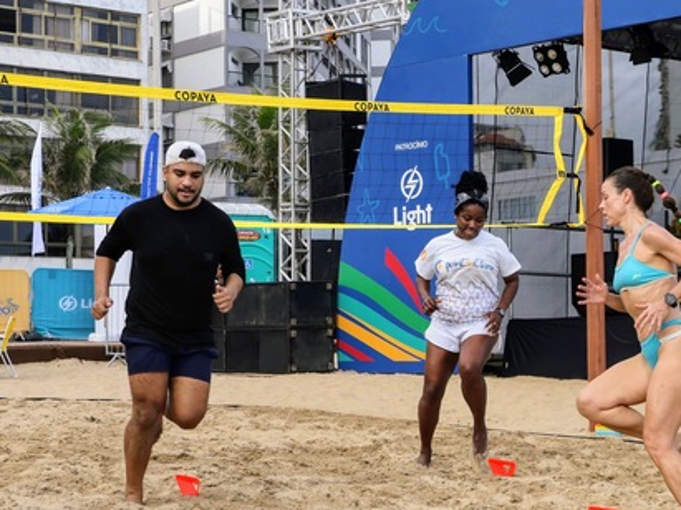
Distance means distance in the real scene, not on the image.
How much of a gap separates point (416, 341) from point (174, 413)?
8.63 m

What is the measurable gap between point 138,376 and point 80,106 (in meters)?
35.1

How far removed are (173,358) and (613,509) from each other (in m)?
1.83

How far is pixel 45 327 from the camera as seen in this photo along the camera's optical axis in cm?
2362

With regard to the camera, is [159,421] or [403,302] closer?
[159,421]

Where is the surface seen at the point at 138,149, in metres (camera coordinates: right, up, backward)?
(-5.55, 2.90, -39.12)

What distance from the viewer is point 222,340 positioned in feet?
49.7

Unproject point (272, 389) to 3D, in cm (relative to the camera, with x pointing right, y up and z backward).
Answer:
(-61, -121, -1280)

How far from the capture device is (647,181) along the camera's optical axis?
5.22 meters

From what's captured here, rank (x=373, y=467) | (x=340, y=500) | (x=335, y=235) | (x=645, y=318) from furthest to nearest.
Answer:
(x=335, y=235) > (x=373, y=467) > (x=340, y=500) > (x=645, y=318)

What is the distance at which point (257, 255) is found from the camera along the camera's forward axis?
22.4m

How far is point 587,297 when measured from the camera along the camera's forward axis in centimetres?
549

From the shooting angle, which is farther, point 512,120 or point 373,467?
point 512,120

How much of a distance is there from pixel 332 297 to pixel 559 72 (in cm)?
339

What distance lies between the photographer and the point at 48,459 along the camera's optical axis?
684 centimetres

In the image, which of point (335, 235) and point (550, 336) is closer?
point (550, 336)

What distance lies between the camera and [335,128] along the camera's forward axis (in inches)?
643

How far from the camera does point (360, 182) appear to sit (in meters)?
14.9

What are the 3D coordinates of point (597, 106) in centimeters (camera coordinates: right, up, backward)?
(154, 89, -843)

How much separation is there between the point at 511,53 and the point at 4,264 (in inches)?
850

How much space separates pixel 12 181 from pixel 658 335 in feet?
98.0

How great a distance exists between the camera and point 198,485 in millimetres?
5963

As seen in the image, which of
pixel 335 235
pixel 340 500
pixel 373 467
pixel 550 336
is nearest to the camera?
pixel 340 500
